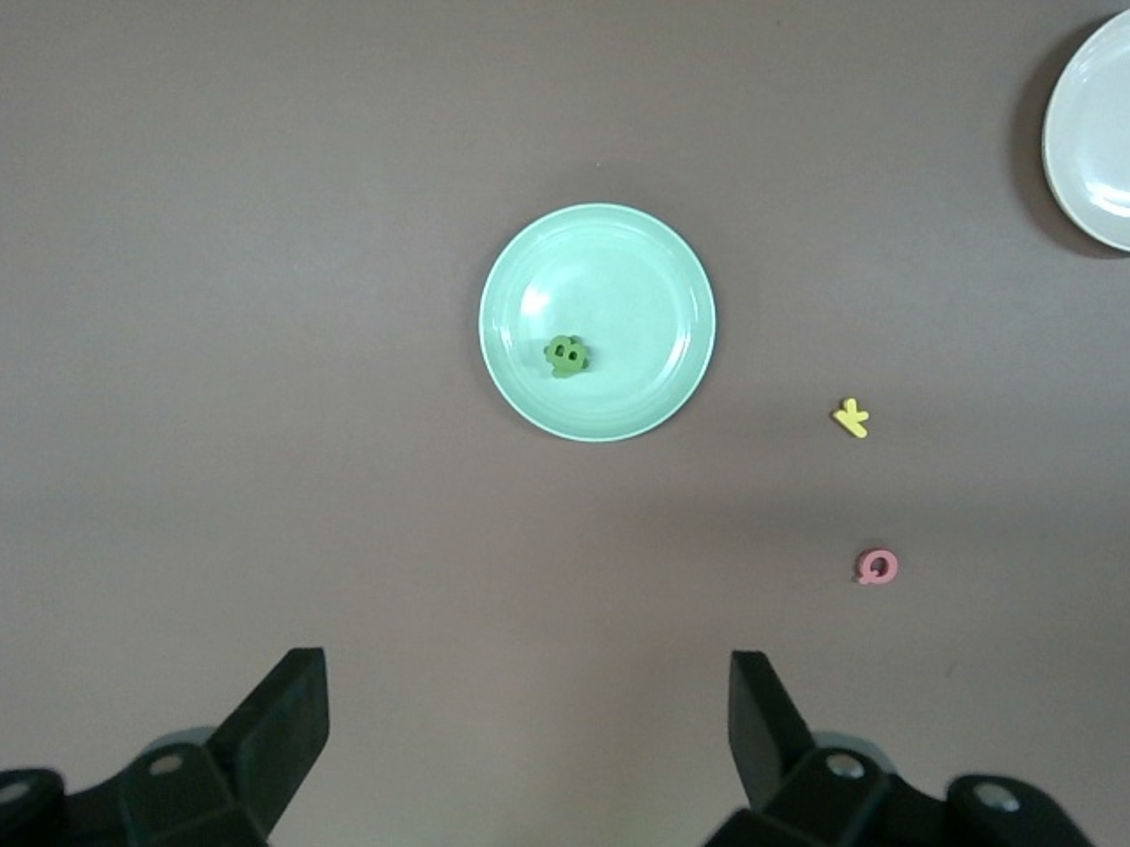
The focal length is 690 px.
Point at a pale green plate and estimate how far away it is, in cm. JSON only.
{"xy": [618, 265], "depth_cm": 59.1}
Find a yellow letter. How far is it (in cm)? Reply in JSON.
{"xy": [851, 419], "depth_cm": 60.7}
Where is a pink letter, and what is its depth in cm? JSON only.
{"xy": [878, 565], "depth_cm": 62.9}
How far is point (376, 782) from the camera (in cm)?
67.2
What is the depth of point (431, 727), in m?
0.663
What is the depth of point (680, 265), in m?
0.579
